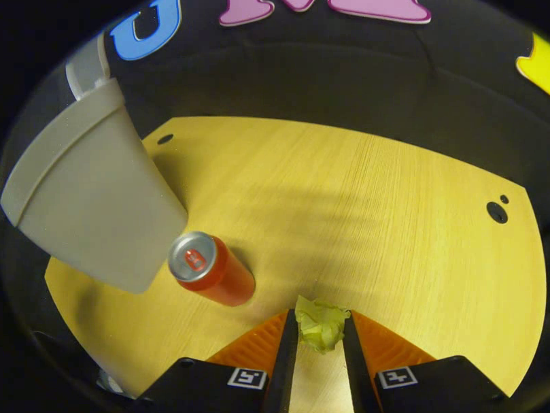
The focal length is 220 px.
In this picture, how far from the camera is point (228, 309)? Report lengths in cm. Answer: 24.4cm
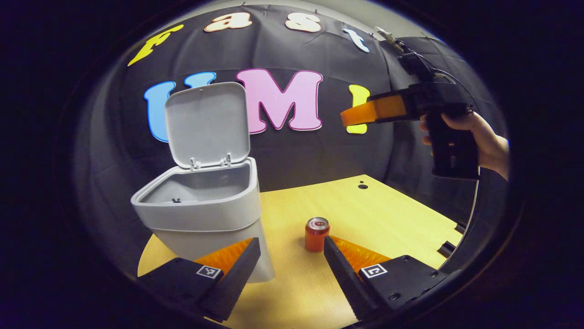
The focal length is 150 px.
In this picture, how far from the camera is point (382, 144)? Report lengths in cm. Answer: 80.8cm
